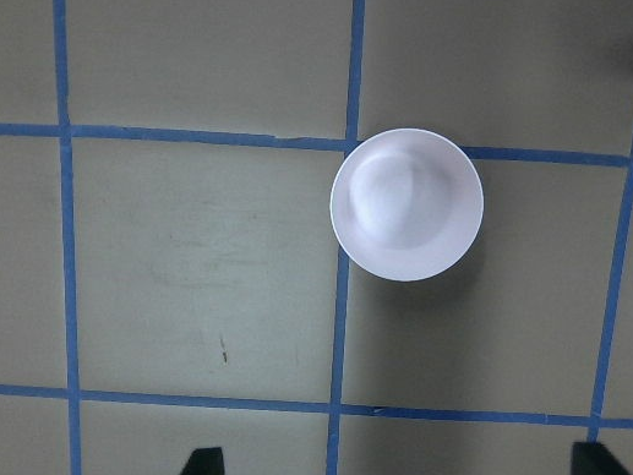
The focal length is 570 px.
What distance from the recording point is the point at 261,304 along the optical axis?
0.513m

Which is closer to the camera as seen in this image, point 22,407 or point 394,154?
point 394,154

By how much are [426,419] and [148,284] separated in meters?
0.281

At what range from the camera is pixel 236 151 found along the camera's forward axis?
1.592 feet

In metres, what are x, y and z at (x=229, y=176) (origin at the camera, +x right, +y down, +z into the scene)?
(-0.073, -0.051, 0.491)

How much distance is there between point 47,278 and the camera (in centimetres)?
52.4

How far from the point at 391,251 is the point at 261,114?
157 mm

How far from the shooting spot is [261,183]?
490 millimetres

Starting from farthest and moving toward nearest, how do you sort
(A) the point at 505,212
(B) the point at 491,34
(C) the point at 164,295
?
(C) the point at 164,295 → (A) the point at 505,212 → (B) the point at 491,34

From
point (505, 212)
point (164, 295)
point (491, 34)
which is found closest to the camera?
point (491, 34)

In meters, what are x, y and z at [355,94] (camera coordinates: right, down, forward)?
(0.032, -0.117, 0.469)

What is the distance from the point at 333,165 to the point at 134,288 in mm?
208

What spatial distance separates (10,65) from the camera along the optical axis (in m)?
0.484

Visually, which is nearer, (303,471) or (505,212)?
(505,212)

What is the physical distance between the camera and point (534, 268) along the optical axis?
49.0 cm

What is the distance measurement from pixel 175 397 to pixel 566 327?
14.28 inches

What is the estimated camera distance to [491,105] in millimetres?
464

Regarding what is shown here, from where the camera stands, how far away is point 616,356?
1.653 ft

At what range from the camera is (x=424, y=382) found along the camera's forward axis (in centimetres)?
51.9

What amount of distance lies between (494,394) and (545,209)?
0.580ft

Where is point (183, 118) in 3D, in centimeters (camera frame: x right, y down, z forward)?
(-11.0, -9.8, 48.4)

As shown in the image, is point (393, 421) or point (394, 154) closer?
point (394, 154)

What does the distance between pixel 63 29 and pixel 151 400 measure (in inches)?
12.91
